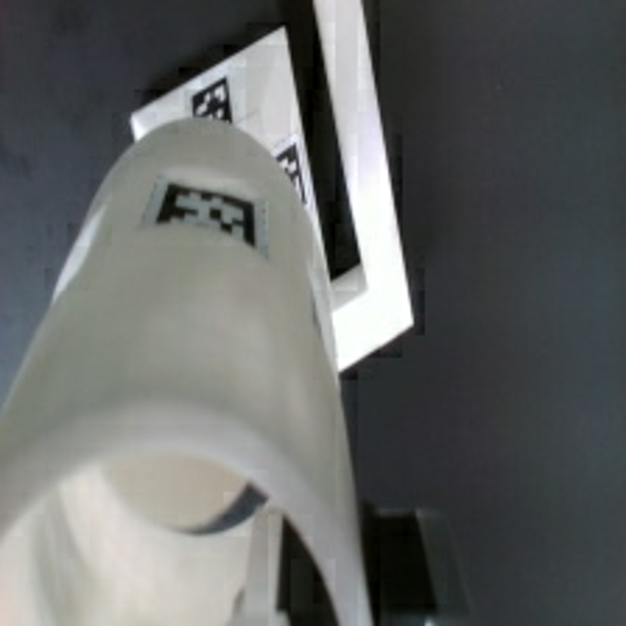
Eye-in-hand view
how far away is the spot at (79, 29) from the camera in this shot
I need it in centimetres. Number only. 23.6
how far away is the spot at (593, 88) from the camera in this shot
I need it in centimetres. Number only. 25.3
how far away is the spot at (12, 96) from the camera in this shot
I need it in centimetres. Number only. 24.0
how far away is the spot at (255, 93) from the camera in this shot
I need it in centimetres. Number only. 22.7
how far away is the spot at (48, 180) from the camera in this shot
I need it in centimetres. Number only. 24.9
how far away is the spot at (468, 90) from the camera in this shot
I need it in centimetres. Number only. 25.0
